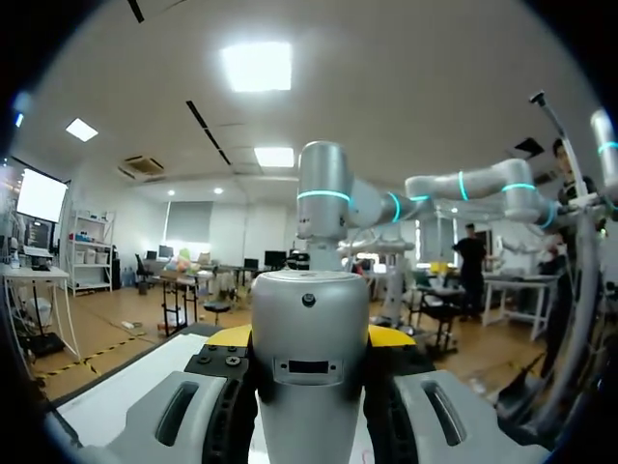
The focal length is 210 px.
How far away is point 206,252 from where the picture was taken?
447.4cm

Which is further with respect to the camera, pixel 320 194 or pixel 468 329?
pixel 468 329

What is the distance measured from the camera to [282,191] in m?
4.534

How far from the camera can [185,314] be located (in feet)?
7.192

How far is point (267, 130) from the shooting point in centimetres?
240.1

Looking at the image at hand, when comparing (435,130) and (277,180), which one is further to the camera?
(277,180)

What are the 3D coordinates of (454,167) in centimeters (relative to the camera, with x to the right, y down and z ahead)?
(250.1, -127.0, 285.7)

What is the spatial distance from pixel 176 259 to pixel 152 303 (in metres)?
2.091

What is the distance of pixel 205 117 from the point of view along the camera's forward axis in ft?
6.406

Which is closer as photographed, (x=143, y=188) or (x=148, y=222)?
(x=143, y=188)

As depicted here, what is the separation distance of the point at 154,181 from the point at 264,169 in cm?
266.1

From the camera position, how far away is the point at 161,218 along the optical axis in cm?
454.9

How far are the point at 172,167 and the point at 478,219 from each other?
7.350 m

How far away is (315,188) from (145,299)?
4364 mm

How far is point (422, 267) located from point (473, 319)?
6.985 feet

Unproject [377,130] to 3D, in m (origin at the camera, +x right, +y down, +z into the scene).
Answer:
(0.829, -1.416, 2.327)

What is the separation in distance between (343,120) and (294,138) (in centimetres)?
77.4

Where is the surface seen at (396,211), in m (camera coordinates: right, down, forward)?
(0.251, -0.085, 0.584)

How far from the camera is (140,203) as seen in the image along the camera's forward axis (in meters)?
3.778

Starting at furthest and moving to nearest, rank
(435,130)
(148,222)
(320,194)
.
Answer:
(148,222)
(435,130)
(320,194)

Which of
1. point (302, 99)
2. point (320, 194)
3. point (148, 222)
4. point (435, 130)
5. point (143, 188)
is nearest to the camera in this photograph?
point (320, 194)

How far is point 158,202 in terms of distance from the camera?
14.535 ft

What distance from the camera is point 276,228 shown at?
5006 millimetres
